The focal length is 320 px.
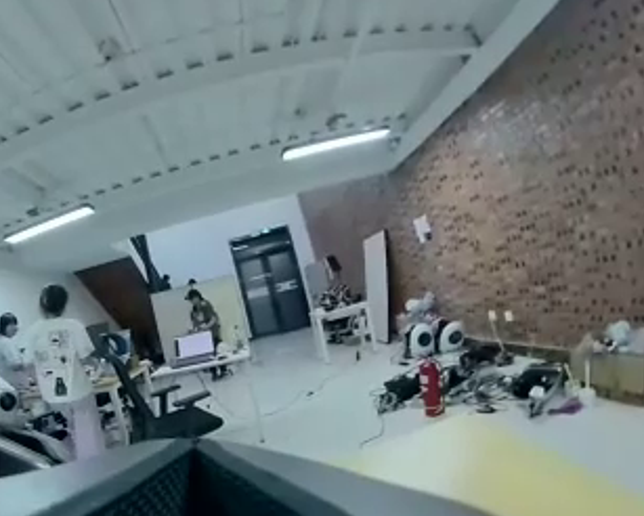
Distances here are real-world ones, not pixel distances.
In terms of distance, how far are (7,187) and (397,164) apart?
4.964 meters

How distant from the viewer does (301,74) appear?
276.0 centimetres

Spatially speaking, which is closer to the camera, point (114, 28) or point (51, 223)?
point (114, 28)

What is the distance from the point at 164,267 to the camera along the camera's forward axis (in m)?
5.415

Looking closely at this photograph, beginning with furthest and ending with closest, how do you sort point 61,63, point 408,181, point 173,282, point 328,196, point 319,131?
point 328,196, point 173,282, point 408,181, point 319,131, point 61,63

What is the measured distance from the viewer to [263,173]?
429.0 centimetres

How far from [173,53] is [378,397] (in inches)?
131.06

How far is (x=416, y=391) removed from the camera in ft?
9.349

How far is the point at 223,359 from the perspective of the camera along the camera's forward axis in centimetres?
237.4

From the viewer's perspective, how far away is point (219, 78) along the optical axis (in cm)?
217.3

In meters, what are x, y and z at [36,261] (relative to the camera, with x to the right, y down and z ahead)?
(-4.116, -0.049, 3.377)

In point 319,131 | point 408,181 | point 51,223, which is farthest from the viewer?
point 408,181

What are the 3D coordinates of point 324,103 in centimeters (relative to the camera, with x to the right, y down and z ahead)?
(9.8, -164.0, 338.6)

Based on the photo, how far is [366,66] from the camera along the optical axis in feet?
9.601

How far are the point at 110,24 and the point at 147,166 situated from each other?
2060 mm

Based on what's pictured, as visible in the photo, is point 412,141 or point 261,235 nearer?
point 412,141

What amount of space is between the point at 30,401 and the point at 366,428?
9.494 feet

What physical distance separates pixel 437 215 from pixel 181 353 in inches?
135.54

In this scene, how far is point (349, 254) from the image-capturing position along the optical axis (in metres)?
6.501

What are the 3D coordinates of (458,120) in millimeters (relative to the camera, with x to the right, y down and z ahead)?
(1499, -1421, 3418)

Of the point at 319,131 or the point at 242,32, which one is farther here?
the point at 319,131

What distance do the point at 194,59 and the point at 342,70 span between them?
127.0cm

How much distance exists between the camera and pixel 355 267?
651.4 centimetres
